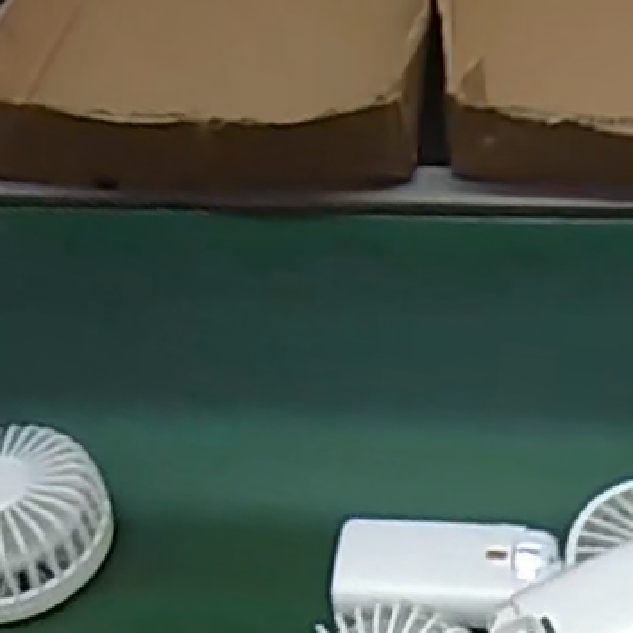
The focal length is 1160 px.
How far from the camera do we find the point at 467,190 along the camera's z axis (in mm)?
735

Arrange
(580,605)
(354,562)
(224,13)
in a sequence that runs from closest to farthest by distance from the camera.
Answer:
(580,605)
(354,562)
(224,13)

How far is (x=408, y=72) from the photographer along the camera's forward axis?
73.9 cm

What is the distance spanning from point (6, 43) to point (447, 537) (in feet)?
1.66

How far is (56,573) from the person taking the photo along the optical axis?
19.77 inches

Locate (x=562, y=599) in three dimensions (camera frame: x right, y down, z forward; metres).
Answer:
(0.092, 0.106, 0.434)

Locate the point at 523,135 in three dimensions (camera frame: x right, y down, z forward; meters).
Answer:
(0.124, -0.109, 0.696)

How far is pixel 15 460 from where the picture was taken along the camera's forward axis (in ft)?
1.70

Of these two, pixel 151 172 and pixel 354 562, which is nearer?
pixel 354 562

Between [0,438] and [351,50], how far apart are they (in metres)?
0.39

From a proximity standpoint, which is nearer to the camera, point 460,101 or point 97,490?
point 97,490

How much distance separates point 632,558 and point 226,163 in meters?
0.37

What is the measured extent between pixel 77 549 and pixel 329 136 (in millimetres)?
301

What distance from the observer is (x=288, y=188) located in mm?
711

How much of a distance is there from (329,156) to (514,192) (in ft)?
0.40

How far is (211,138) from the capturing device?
698mm

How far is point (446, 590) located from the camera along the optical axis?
1.555 feet

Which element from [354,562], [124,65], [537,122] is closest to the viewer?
[354,562]

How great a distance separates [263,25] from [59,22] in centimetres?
14.8

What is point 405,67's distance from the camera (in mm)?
746

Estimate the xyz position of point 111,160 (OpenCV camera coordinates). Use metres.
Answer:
(-0.128, -0.098, 0.733)

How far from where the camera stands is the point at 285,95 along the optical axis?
0.73 metres

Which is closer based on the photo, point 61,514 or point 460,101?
point 61,514
